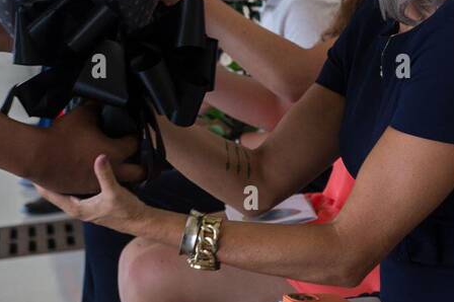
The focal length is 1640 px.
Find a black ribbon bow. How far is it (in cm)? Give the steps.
Position in the image: (115, 64)
Edges: (14, 38), (214, 85)
Span in pixels = √((214 - 14)² + (85 - 38)²) = 205 px
Actual span ≈ 23.4 cm
Depth = focal length × actual span / span in pixels = 1640 × 23.4 / 205 = 187.2 cm
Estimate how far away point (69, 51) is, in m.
1.823
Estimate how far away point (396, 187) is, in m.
1.925
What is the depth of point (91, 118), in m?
1.933
